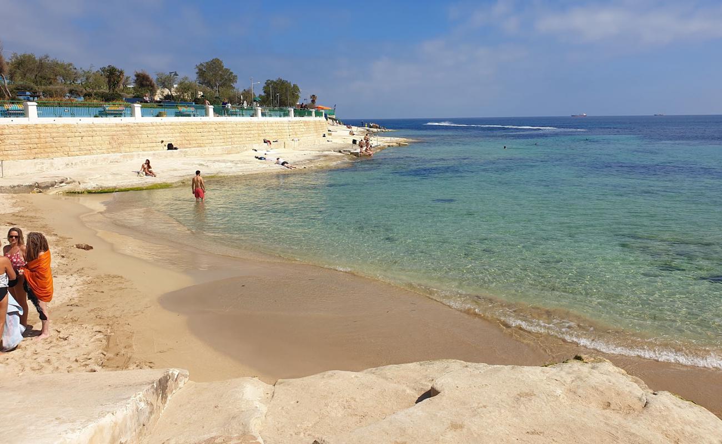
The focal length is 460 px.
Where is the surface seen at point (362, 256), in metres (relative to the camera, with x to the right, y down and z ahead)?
(0.03, 0.86, 11.52)

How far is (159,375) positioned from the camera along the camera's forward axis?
4469 millimetres

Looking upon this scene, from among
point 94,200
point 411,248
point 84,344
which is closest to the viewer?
point 84,344

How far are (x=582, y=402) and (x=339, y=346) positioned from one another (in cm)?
361

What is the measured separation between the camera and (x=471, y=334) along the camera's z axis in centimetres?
734

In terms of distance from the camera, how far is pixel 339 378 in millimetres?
4879

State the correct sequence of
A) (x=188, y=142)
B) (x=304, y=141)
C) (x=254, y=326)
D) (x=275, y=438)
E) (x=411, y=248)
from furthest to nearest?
(x=304, y=141)
(x=188, y=142)
(x=411, y=248)
(x=254, y=326)
(x=275, y=438)

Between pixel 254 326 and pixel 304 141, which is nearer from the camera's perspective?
pixel 254 326

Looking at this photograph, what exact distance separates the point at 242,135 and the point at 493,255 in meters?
28.9

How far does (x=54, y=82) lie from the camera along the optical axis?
2041 inches

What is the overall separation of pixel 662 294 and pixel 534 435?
7.05m

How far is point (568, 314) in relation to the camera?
8.06 meters

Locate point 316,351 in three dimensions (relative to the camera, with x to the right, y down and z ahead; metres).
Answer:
(-0.64, 1.87, 6.71)

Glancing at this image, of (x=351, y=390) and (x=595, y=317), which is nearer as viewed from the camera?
(x=351, y=390)

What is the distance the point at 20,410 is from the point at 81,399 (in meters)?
0.42

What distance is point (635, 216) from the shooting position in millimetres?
16375

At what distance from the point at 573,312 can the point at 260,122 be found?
34.3 metres

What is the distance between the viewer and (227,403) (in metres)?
4.22

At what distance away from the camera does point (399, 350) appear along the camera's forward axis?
22.2 feet

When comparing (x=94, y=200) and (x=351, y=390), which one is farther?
(x=94, y=200)

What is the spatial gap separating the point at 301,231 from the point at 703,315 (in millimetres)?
10102

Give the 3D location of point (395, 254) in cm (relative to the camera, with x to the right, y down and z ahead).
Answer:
(87, 82, 1166)

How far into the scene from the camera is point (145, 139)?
27906mm
